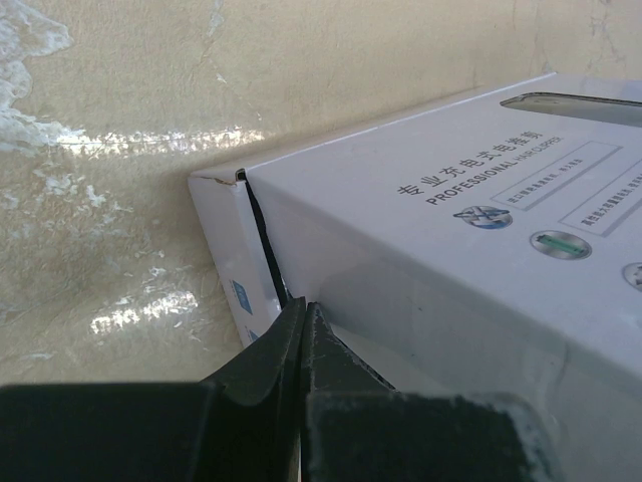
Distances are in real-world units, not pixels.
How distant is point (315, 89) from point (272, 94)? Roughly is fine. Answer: 1 inch
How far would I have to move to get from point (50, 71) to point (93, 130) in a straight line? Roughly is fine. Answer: 1 inch
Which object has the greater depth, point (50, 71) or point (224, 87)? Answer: Point (224, 87)
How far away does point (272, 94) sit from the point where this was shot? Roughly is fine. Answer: 8 inches
